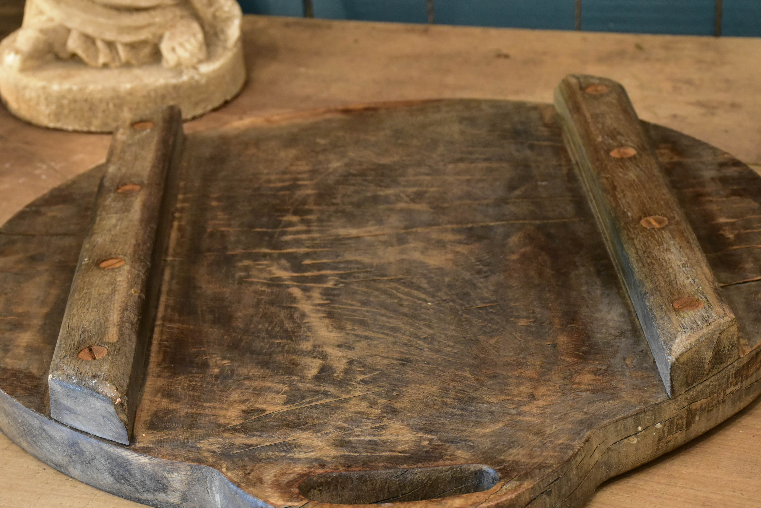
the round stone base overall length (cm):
17.9
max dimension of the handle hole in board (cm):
9.6
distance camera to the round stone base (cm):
117.2
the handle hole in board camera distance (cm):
77.1
